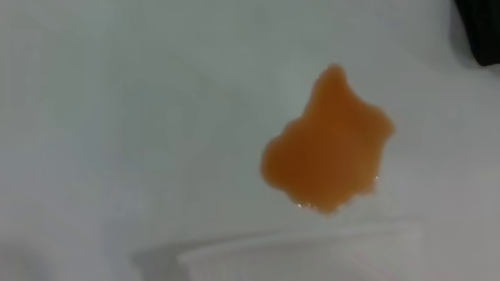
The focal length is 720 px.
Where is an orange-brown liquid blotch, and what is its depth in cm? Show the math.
Position in the image: (328, 144)
Endpoints: (297, 119), (376, 179)
Span in the image = √((376 - 297)² + (179 - 119)²) = 99 px
Physical span ≈ 3.8 cm
Depth = focal length · physical span / span in the image = 720 · 3.8 / 99 = 27.6 cm
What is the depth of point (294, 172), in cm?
27.3
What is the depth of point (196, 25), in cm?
29.2
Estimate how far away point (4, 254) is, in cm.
23.9
